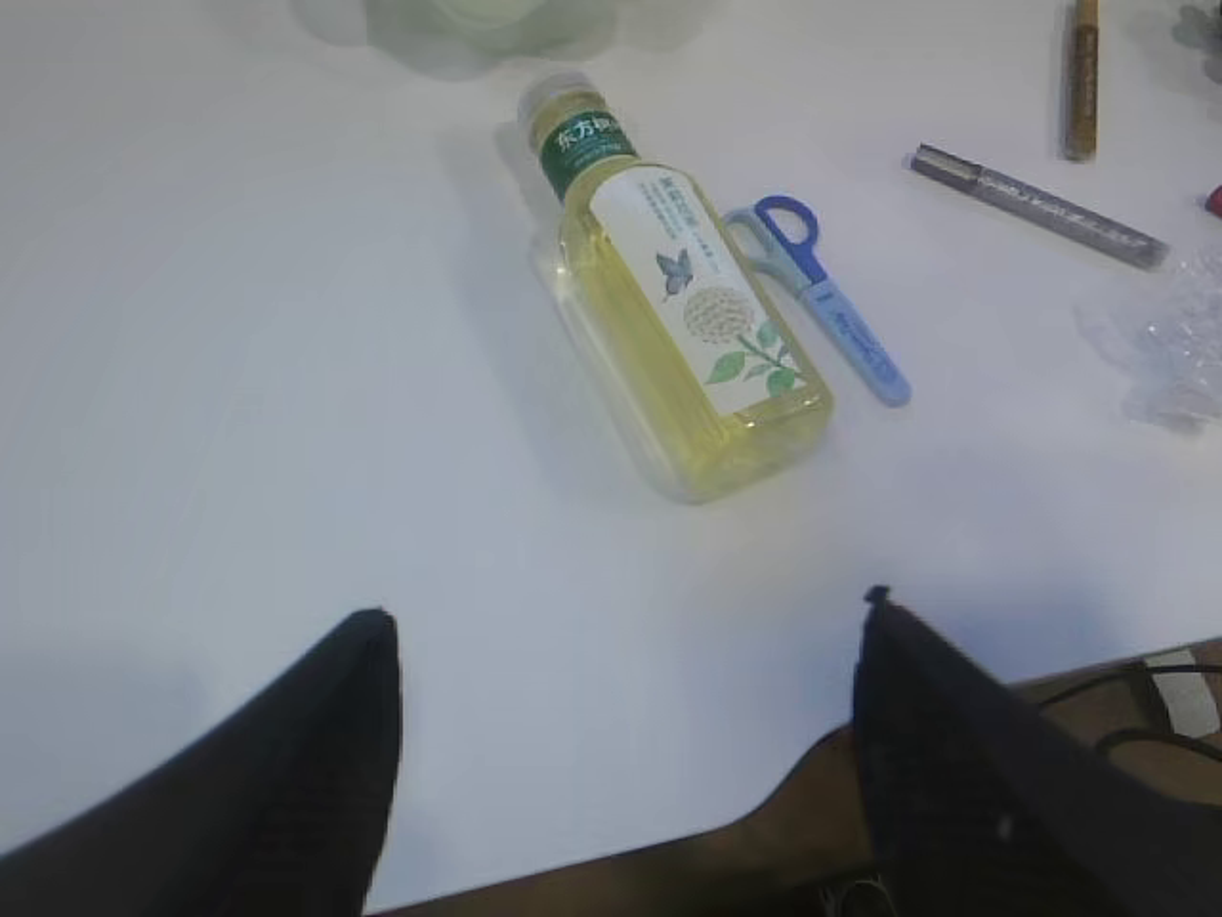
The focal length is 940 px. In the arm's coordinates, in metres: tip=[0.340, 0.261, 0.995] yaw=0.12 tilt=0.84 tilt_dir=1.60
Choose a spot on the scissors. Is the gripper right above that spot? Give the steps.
Scissors: at (787, 258)
Where the gripper would land: (553, 821)
Error right in the picture ~ 0.102 m
Error up in the picture ~ 0.247 m
Picture right, in the arm's axes = (cos(yaw), sin(yaw)) = (cos(0.12), sin(0.12)) = (0.993, 0.120)
Picture up, in the arm's axes = (-sin(yaw), cos(yaw)) = (-0.120, 0.993)
Move = error right * picture right + error up * picture up = 0.102 * (0.993, 0.120) + 0.247 * (-0.120, 0.993) = (0.072, 0.258) m
Target = tip + move = (0.340, 0.261) + (0.072, 0.258) = (0.412, 0.519) m
Length of the move = sqrt(0.072**2 + 0.258**2) = 0.268 m
Lined up (within 0.02 m)? 0.268 >= 0.02, so no
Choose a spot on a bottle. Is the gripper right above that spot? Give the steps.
Bottle: at (715, 381)
Where the gripper would land: (553, 821)
Error right in the picture ~ 0.053 m
Error up in the picture ~ 0.147 m
Picture right, in the arm's axes = (cos(yaw), sin(yaw)) = (cos(0.12), sin(0.12)) = (0.993, 0.120)
Picture up, in the arm's axes = (-sin(yaw), cos(yaw)) = (-0.120, 0.993)
Move = error right * picture right + error up * picture up = 0.053 * (0.993, 0.120) + 0.147 * (-0.120, 0.993) = (0.035, 0.152) m
Target = tip + move = (0.340, 0.261) + (0.035, 0.152) = (0.375, 0.413) m
Length of the move = sqrt(0.035**2 + 0.152**2) = 0.156 m
Lined up (within 0.02 m)? 0.156 >= 0.02, so no
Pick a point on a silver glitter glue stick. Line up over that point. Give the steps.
Silver glitter glue stick: at (1041, 209)
Where the gripper would land: (553, 821)
Error right in the picture ~ 0.232 m
Error up in the picture ~ 0.283 m
Picture right, in the arm's axes = (cos(yaw), sin(yaw)) = (cos(0.12), sin(0.12)) = (0.993, 0.120)
Picture up, in the arm's axes = (-sin(yaw), cos(yaw)) = (-0.120, 0.993)
Move = error right * picture right + error up * picture up = 0.232 * (0.993, 0.120) + 0.283 * (-0.120, 0.993) = (0.196, 0.309) m
Target = tip + move = (0.340, 0.261) + (0.196, 0.309) = (0.536, 0.570) m
Length of the move = sqrt(0.196**2 + 0.309**2) = 0.366 m
Lined up before the move (within 0.02 m)? 0.366 >= 0.02, so no
